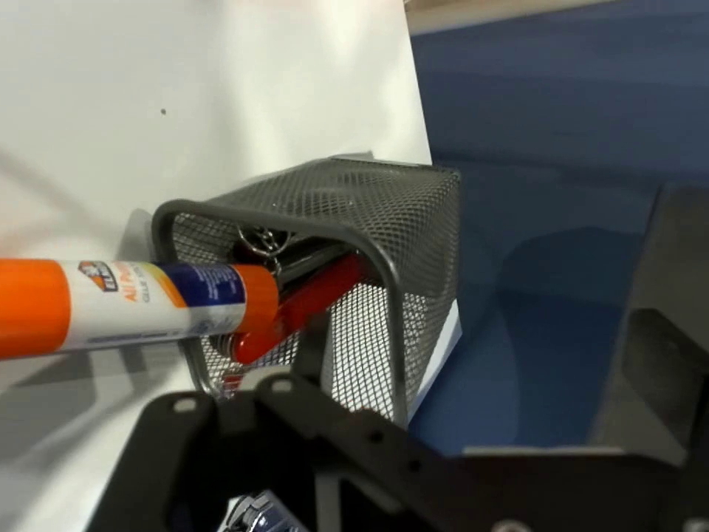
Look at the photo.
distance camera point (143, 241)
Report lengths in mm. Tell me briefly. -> Along the camera's viewing axis, point (143, 241) is 199 mm out.
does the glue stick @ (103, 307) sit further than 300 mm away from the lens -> no
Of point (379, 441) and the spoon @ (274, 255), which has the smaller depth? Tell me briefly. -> I can't tell, because I don't see any spoon.
